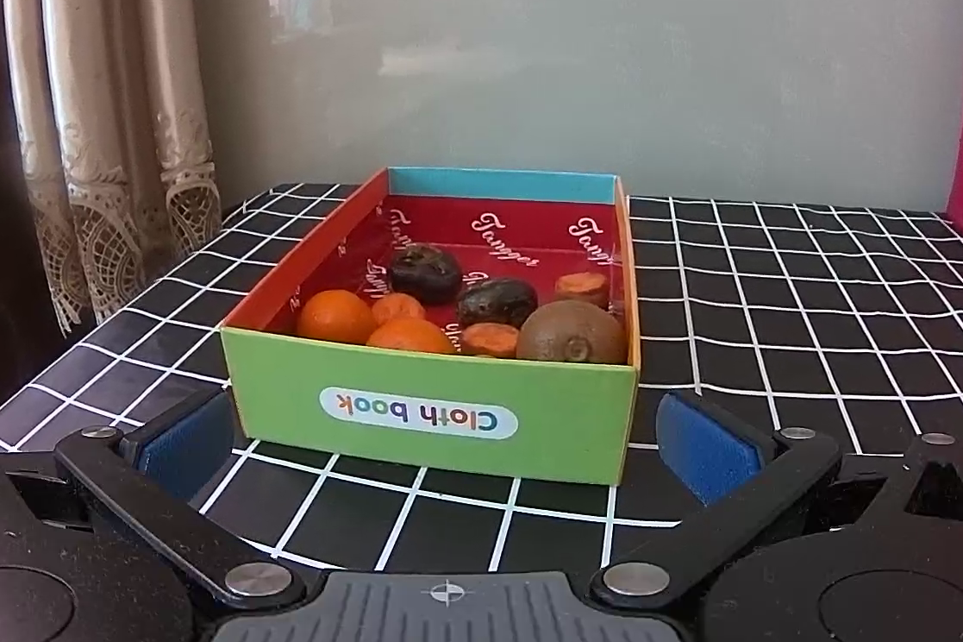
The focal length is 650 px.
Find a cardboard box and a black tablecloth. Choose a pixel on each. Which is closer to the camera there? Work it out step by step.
Cardboard box: pixel (431, 401), depth ≈ 23.6 cm
Black tablecloth: pixel (793, 332), depth ≈ 33.9 cm
Comparison: 23.6 < 33.9
Closer to the camera: cardboard box
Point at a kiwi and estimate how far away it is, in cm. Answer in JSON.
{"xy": [571, 332], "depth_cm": 25.1}
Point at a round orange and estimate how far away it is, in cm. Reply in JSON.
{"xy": [335, 315], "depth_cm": 30.5}
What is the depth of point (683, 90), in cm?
55.9
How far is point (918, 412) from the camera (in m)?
0.255
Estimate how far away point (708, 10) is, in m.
0.527
